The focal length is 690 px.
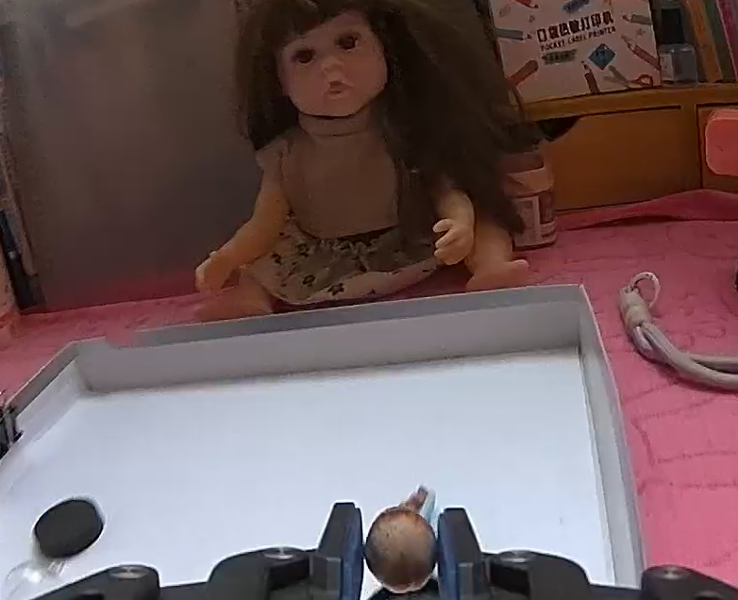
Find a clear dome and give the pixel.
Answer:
(29, 580)

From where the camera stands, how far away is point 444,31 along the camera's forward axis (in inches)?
16.45

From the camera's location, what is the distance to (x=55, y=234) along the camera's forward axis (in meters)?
0.570

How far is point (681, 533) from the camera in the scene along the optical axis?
22.2cm

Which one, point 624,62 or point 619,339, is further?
point 624,62

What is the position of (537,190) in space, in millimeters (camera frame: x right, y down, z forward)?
(114, -76, 466)

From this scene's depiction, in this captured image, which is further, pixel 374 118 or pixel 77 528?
pixel 374 118

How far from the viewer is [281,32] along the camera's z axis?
405 mm

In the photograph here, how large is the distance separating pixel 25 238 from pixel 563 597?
602 millimetres

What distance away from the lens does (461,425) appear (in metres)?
0.309

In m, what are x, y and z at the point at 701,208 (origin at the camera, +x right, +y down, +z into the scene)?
(0.244, -0.071, 0.477)

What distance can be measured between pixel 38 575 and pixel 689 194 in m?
0.483

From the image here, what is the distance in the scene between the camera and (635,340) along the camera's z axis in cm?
33.7

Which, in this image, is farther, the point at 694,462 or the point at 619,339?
the point at 619,339

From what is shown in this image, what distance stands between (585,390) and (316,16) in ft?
0.859

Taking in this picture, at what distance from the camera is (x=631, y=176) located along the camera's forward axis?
499mm

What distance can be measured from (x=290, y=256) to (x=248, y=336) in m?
0.121

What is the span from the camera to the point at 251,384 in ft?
1.259
